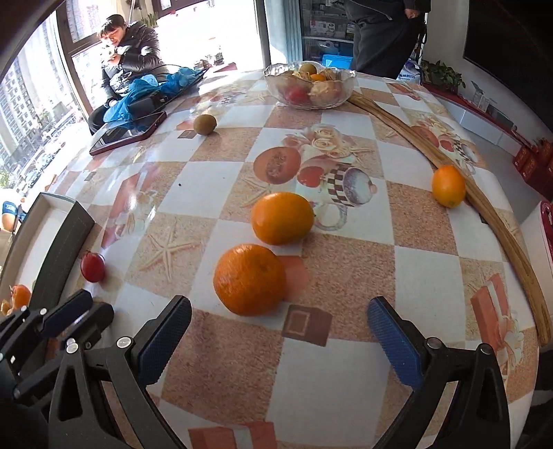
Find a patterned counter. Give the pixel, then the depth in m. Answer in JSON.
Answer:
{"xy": [214, 349], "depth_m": 0.106}

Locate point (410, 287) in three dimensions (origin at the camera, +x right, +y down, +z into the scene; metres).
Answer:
(0.085, 0.033, 0.116)

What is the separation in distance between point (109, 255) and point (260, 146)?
6.94 inches

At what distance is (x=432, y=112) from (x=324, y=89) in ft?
0.696

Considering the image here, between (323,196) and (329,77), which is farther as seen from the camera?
(329,77)

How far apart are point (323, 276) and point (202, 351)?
0.085 m

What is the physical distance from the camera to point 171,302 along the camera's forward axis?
3.76 inches

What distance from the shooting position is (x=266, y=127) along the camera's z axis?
0.719 feet

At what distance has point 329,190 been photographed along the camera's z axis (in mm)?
161

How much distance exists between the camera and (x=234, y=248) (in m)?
0.111

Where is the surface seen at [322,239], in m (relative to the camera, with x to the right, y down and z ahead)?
(0.029, 0.002, 0.139)

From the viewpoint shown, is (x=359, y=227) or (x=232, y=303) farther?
(x=359, y=227)

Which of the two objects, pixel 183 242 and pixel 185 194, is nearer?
pixel 183 242

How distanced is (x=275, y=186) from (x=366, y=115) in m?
0.181

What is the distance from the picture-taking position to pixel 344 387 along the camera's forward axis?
9.0 cm

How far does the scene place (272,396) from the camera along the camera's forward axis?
0.091 m

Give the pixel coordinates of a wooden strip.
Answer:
(501, 225)

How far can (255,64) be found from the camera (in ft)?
3.467

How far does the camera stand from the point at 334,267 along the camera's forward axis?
0.128 m

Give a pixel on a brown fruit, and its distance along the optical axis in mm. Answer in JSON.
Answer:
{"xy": [205, 124], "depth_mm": 208}
